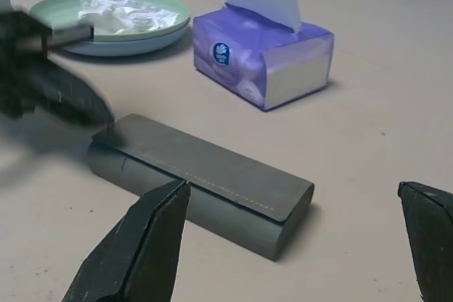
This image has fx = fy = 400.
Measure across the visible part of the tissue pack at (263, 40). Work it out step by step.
Real size: about 14.0 cm
Endpoints: (214, 11), (327, 79)
Size in pixels = sqrt((327 - 214)^2 + (79 - 11)^2) = 132 px
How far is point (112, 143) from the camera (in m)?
0.272
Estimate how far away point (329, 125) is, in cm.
37.1
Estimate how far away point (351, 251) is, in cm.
24.8
